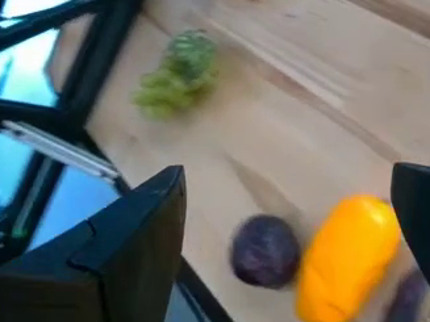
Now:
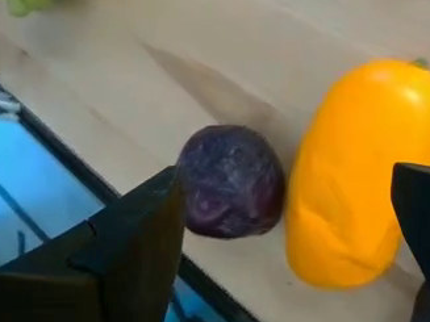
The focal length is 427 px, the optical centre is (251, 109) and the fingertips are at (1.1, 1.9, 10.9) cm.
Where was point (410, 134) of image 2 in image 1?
[376, 241]
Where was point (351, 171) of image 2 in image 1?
[340, 253]
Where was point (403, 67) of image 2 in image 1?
[377, 201]
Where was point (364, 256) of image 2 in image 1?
[342, 306]
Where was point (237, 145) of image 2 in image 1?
[275, 228]
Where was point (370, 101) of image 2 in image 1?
[357, 217]
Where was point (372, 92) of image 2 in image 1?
[359, 212]
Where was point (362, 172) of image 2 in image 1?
[346, 255]
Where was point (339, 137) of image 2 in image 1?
[337, 233]
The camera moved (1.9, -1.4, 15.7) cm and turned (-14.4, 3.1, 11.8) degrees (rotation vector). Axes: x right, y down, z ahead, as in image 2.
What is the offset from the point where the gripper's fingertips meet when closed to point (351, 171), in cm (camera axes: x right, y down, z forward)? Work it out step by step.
In image 1: (340, 253)
Lens distortion: small
With the camera's turn undone = (340, 253) rotated by (14.4, -3.1, -11.8) degrees = (328, 123)
Disparity in y = 123 − 171 = -48 px
Pixels from centre = 123 − 109 = 14 px
Depth = (focal length × move down − pixels from centre × move ahead) ÷ disparity = (427 × (-1.4) − 14 × 15.7) ÷ (-48) = (-597.8 − 219.8) ÷ (-48) = -817.6 ÷ (-48) = 17.0 cm
Right of the camera = (x − centre x) × depth ÷ focal length = (351 − 251) × 17.0 ÷ 427 = 4.0 cm
Down from the camera = (y − centre y) × depth ÷ focal length = (171 − 109) × 17.0 ÷ 427 = 2.5 cm
Offset = (right, down, depth) − fingertips = (4.0, 2.5, 17.0) − (1.1, 1.9, 10.9) = (2.9, 0.6, 6.1) cm
Between the fingers? no
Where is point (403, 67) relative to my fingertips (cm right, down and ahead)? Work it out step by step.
In image 1: (377, 201)
Lens distortion: small
With the camera's turn undone = (377, 201) rotated by (14.4, -3.1, -11.8) degrees = (355, 68)
Disparity in x = 355 − 403 = -48 px
Pixels from centre = 355 − 251 = 104 px
Depth = (focal length × move right − pixels from centre × move ahead) ÷ disparity = (427 × 1.9 − 104 × 15.7) ÷ (-48) = (811.3 − 1632.8) ÷ (-48) = -821.5 ÷ (-48) = 17.1 cm
Right of the camera = (x − centre x) × depth ÷ focal length = (403 − 251) × 17.1 ÷ 427 = 6.1 cm
Down from the camera = (y − centre y) × depth ÷ focal length = (67 − 109) × 17.1 ÷ 427 = -1.7 cm
Offset = (right, down, depth) − fingertips = (6.1, -1.7, 17.1) − (1.1, 1.9, 10.9) = (5.0, -3.6, 6.2) cm
Between the fingers? no
